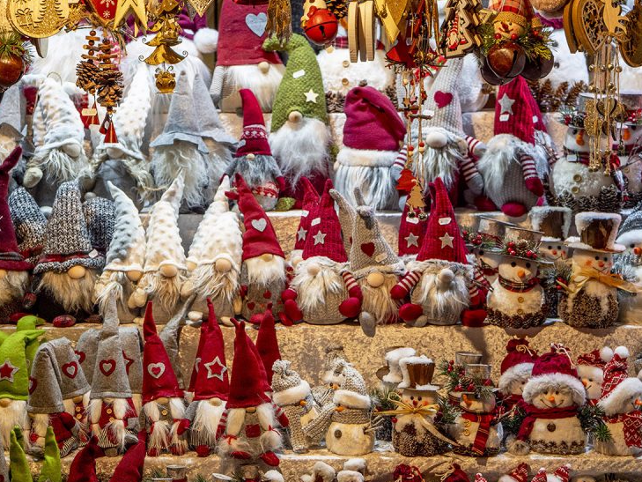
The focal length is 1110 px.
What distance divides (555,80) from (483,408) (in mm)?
1840

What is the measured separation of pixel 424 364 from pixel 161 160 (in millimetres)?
1445

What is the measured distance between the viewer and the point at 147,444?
3.51m

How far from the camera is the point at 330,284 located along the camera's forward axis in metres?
3.83

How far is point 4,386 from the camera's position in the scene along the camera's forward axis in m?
3.59

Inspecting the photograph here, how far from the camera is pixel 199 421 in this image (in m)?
3.50

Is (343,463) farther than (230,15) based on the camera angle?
No

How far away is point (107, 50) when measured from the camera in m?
2.92

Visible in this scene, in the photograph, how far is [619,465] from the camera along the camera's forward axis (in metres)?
3.47

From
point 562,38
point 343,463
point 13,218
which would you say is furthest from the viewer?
point 562,38

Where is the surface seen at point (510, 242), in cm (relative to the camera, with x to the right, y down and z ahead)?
(64, 1, 373)

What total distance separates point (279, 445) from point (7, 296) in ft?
3.93

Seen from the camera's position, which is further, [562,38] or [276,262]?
[562,38]

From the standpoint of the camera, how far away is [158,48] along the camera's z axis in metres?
2.91

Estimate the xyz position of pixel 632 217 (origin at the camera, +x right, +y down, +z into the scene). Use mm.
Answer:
(1141, -87, 4066)

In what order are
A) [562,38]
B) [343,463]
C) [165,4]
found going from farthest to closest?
[562,38], [343,463], [165,4]

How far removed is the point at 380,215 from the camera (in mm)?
4318

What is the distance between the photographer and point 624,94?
13.7 feet

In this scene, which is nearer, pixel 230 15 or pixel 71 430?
pixel 71 430

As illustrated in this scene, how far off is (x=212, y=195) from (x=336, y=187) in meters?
0.49

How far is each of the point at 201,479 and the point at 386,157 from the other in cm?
157

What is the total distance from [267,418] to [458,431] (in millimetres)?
606

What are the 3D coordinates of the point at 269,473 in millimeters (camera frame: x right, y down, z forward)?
(-151, 690, 3286)
